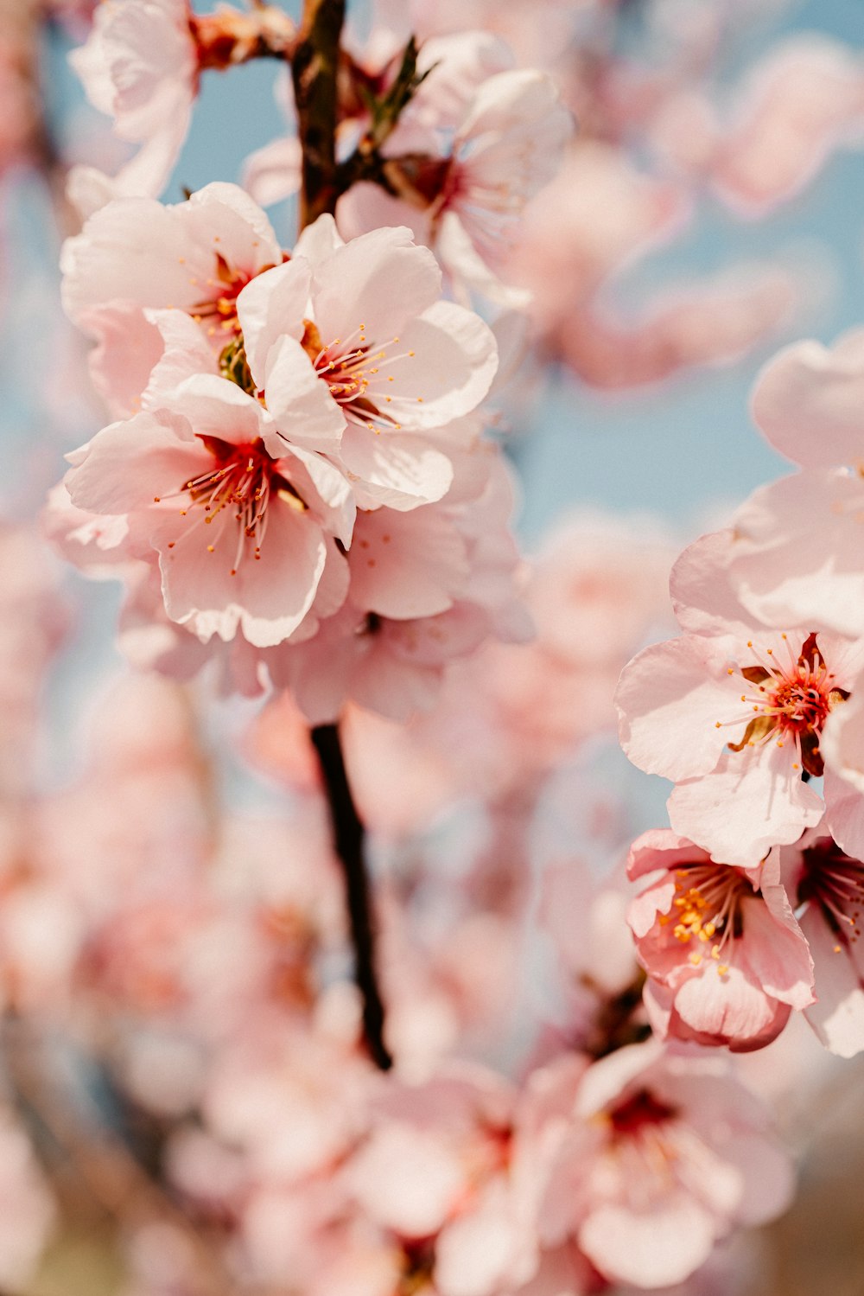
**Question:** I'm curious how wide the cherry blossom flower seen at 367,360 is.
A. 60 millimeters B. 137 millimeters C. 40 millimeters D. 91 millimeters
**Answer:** C

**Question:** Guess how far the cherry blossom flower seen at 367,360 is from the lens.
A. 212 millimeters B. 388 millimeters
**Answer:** A

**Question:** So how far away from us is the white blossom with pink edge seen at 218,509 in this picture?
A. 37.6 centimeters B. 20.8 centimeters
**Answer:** B

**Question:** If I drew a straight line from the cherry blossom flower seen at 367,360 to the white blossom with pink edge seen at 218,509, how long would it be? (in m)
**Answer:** 0.030 meters

